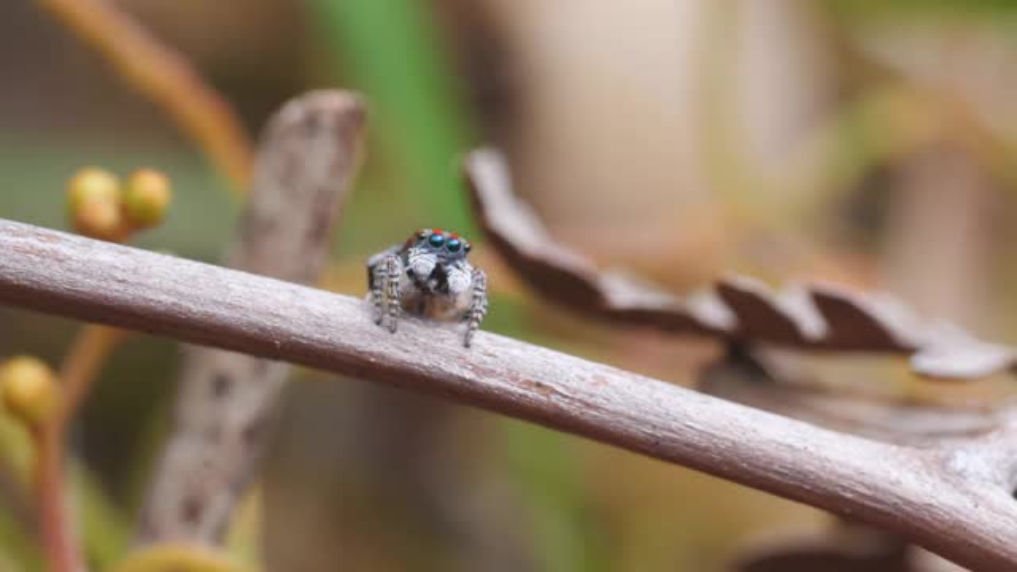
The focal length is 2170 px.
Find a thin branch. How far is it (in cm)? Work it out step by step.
Pixel: (237, 378)
Endpoints: (177, 541), (332, 92)
Size in the image = sqrt((332 - 177)^2 + (541 - 92)^2) = 475 px
Actual size: about 1.8 cm
Depth = focal length * actual size / size in the image = 2170 * 1.8 / 475 = 8.2 cm
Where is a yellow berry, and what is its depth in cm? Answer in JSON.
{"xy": [96, 204], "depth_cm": 7.4}
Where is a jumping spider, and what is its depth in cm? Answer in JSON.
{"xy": [428, 282], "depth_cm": 7.3}
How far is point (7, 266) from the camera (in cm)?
6.2
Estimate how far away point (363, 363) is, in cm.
6.4
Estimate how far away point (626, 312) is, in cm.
8.3
